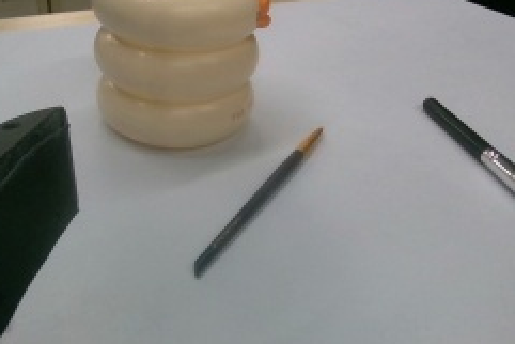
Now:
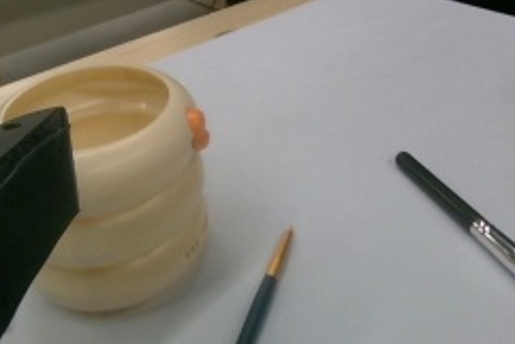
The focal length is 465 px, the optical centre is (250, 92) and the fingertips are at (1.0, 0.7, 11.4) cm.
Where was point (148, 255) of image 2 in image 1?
[198, 107]
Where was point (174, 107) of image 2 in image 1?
out of view
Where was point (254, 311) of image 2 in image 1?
[281, 168]
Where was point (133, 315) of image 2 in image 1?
[176, 155]
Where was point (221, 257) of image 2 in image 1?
[257, 137]
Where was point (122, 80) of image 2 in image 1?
out of view
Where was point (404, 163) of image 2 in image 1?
[431, 107]
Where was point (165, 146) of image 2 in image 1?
[231, 10]
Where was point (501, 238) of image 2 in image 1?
[506, 164]
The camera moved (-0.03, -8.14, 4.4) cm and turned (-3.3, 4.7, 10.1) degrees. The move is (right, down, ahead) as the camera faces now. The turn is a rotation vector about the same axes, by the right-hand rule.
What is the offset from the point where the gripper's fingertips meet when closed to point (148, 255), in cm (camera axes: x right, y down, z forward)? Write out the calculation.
Match in image 1: (198, 107)
Lens distortion: small
Corrected for the turn = (198, 107) rotated by (3.3, -4.7, -10.1) degrees = (160, 93)
Shift in y = 93 - 255 = -162 px
Pixels from centre = 93 - 92 = 1 px
Depth = (focal length * move down - pixels from centre * move ahead) / shift = (465 * (-8.14) - 1 * 4.4) / (-162) = (-3785.1 - 4.4) / (-162) = -3789.5 / (-162) = 23.4 cm
Right of the camera = (x - centre x) * depth / focal length = (148 - 250) * 23.4 / 465 = -5.1 cm
Down from the camera = (y - centre y) * depth / focal length = (255 - 92) * 23.4 / 465 = 8.2 cm
From the fingertips = (right, down, depth) - fingertips = (-5.1, 8.2, 23.4) - (1.0, 0.7, 11.4) = (-6.1, 7.5, 12.0) cm
Between the fingers? no
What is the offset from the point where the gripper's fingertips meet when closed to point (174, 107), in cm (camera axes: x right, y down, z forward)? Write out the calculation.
Match in image 1: out of view, so can't triangulate
Depth by eye ~ 22.0 cm
Right of the camera = (x - centre x) * depth / focal length = (174 - 250) * 22.0 / 465 = -3.6 cm
Down from the camera = (y - centre y) * depth / focal length = (107 - 92) * 22.0 / 465 = 0.7 cm
From the fingertips = (right, down, depth) - fingertips = (-3.6, 0.7, 22.0) - (1.0, 0.7, 11.4) = (-4.6, 0.0, 10.6) cm
Between the fingers? no
